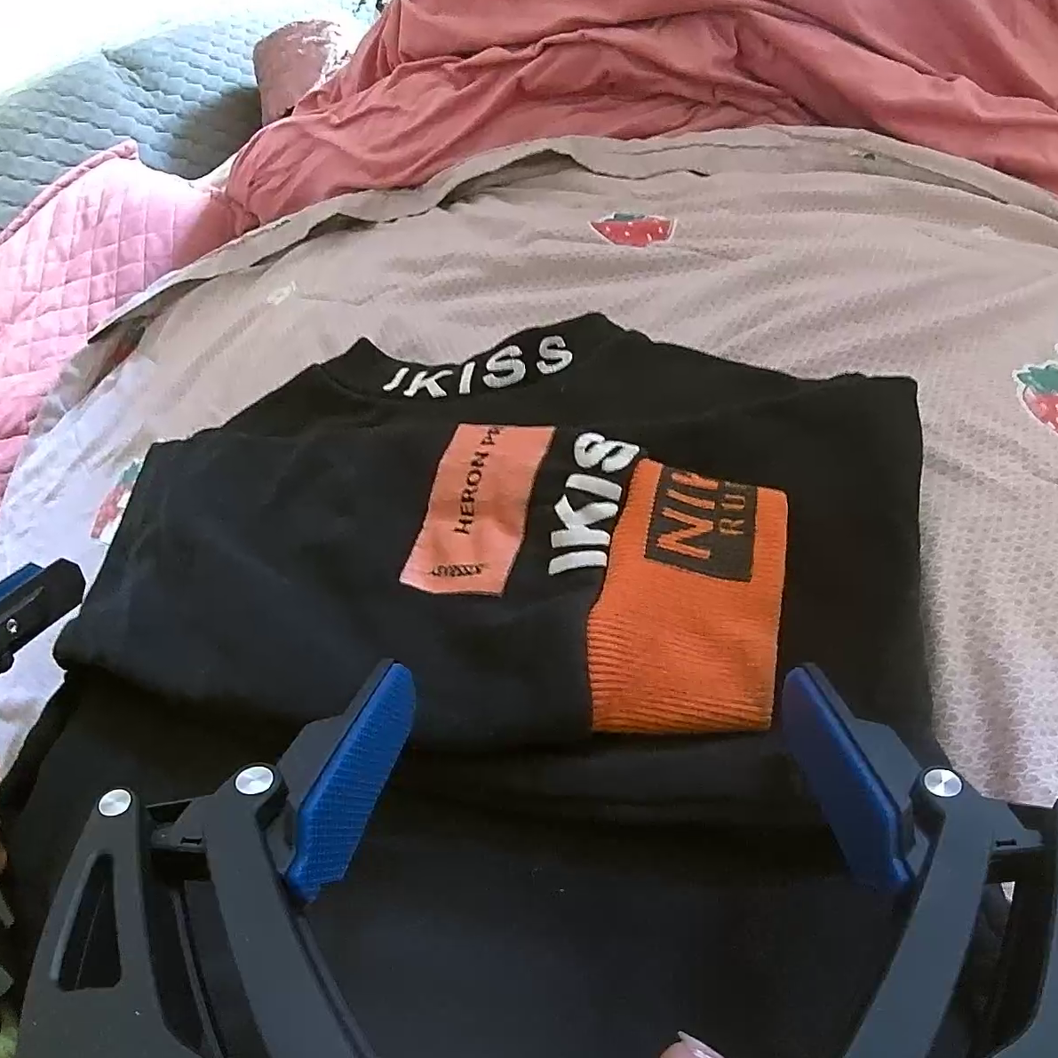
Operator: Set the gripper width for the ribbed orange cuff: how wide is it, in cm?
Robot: 5.1 cm.
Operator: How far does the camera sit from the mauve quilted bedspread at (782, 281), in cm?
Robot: 27.2 cm.
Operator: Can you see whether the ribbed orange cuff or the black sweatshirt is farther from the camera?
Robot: The black sweatshirt.
